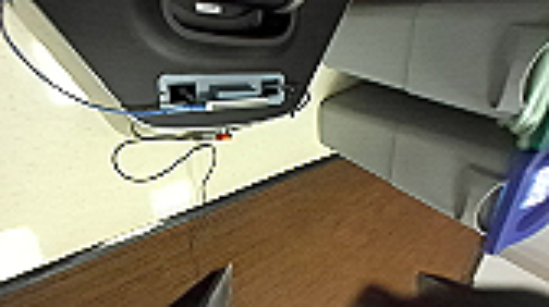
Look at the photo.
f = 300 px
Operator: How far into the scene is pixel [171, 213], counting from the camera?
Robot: The estimated depth of pixel [171, 213] from the camera is 90.1 cm.
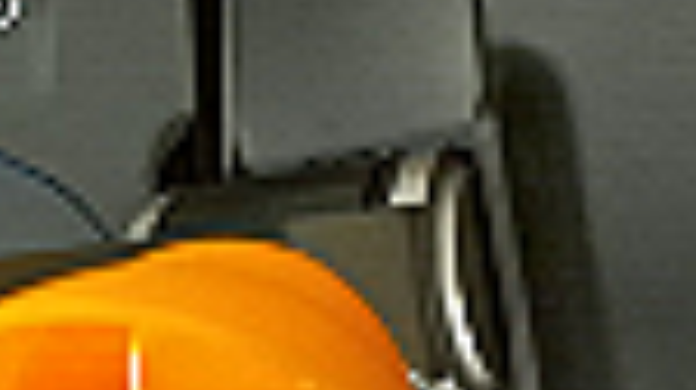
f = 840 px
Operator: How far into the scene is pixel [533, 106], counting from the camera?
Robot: The estimated depth of pixel [533, 106] from the camera is 42.2 cm.
